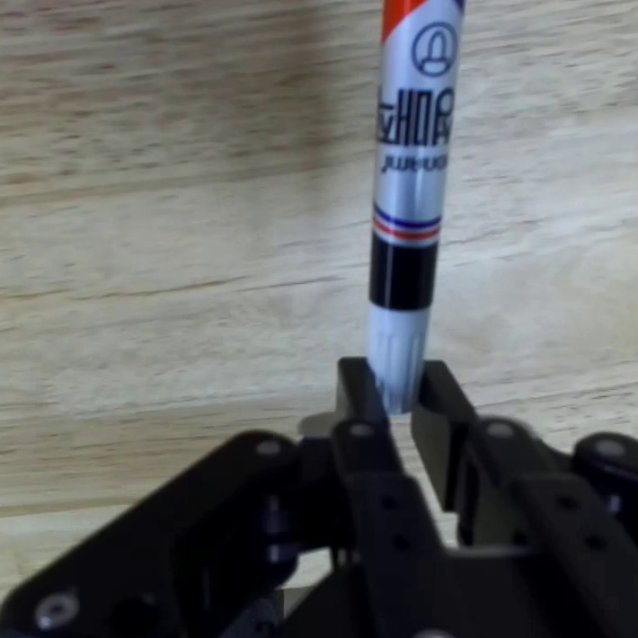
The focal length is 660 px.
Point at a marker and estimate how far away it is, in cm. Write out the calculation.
Position in the image: (412, 241)
Edges: (374, 201), (442, 208)
Apparent size = √((442 - 374)² + (208 - 201)²) = 68 px
Real size ≈ 1.4 cm
Depth = focal length · real size / apparent size = 660 · 1.4 / 68 = 13.6 cm
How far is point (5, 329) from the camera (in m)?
0.252
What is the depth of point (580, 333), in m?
0.261
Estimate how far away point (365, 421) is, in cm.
13.0
